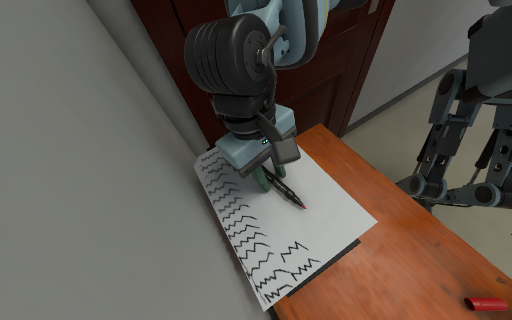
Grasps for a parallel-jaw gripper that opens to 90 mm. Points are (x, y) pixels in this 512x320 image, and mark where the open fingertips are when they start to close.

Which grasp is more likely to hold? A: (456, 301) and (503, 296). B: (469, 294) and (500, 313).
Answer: A

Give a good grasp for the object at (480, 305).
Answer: [[475, 289], [493, 318]]

